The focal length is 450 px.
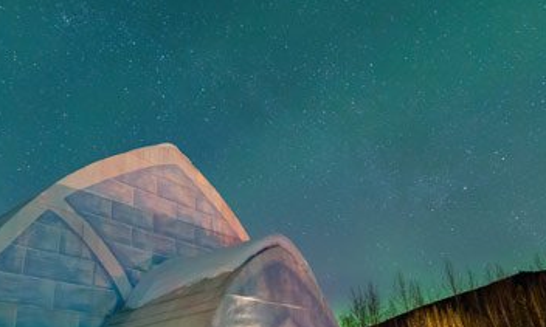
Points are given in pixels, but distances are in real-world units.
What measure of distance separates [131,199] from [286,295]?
4.84 m

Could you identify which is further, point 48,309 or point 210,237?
point 210,237

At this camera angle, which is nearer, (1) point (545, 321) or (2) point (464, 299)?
(1) point (545, 321)

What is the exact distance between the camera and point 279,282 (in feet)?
30.5

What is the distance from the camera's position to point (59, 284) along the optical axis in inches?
357

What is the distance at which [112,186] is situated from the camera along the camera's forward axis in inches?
437

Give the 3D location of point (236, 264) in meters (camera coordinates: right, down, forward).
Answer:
(-0.76, 2.03, 8.66)

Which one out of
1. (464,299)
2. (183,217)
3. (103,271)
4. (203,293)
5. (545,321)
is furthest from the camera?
(464,299)

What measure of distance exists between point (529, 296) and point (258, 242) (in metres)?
26.1

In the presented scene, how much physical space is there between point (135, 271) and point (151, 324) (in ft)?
8.11

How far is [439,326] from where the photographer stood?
3392 cm

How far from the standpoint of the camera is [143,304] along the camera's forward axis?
9159 millimetres

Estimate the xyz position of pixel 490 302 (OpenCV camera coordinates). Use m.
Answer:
(15.11, 10.04, 31.87)

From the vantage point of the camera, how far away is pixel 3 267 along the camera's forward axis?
27.2ft

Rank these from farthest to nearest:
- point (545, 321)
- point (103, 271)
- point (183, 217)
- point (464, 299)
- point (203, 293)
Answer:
point (464, 299) → point (545, 321) → point (183, 217) → point (103, 271) → point (203, 293)

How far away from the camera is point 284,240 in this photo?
32.4 feet

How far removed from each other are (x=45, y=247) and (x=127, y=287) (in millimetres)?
2065

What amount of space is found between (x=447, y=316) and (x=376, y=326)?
25.6ft

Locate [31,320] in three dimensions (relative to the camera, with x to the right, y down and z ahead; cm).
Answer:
(-471, 309, 830)

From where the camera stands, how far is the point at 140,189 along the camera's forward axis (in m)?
11.7

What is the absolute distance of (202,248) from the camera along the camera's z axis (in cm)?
1262

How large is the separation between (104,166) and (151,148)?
166 centimetres
